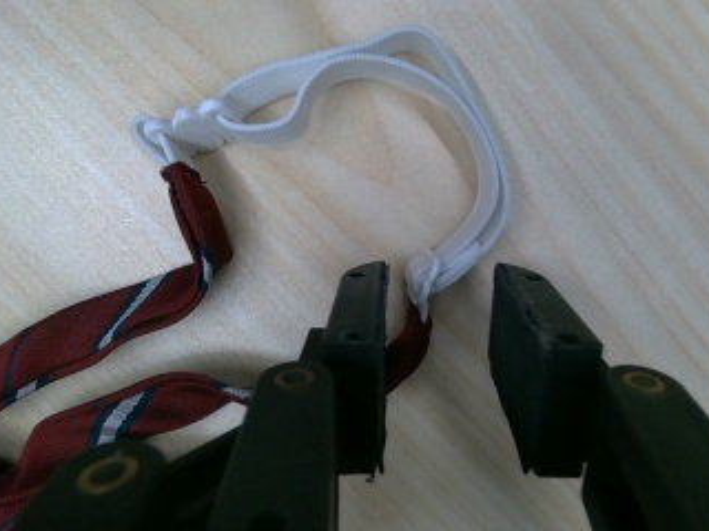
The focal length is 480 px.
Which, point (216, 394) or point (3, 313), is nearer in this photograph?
point (216, 394)

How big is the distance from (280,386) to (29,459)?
0.059 meters

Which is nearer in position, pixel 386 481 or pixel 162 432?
pixel 162 432

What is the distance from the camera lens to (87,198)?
0.117 metres

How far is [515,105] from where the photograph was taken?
4.35 inches

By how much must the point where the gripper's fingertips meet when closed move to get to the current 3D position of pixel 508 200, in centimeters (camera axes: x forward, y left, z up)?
(0.1, -1.9, 2.2)

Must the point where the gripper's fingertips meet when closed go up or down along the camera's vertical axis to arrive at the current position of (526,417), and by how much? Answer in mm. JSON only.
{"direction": "down", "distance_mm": 18}

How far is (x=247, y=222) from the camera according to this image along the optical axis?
11.6 centimetres

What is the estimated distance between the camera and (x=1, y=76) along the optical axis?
4.49 inches

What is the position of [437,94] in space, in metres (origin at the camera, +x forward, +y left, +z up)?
(0.110, -0.019, 0.040)

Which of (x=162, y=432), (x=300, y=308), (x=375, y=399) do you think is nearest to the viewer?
(x=375, y=399)

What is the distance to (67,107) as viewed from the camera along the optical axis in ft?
0.375

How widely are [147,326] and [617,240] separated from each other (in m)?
0.114

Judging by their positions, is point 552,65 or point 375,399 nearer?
point 375,399

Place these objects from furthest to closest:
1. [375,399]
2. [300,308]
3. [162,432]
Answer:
[300,308] → [162,432] → [375,399]

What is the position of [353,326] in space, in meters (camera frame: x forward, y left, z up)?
(0.075, 0.000, -0.009)

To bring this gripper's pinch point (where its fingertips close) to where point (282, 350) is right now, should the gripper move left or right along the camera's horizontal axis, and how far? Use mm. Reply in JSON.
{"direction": "left", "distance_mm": 35}

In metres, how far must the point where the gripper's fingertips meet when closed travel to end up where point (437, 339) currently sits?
0.014

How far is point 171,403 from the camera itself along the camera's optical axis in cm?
9.5

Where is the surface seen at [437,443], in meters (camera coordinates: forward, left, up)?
(0.120, -0.021, -0.045)

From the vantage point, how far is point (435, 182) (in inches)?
4.47

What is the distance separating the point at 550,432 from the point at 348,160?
0.073m

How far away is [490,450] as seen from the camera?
120 mm

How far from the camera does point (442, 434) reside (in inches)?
4.73

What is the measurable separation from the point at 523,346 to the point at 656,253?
2.45 inches

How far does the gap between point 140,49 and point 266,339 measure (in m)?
0.073

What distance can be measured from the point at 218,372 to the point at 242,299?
0.061ft
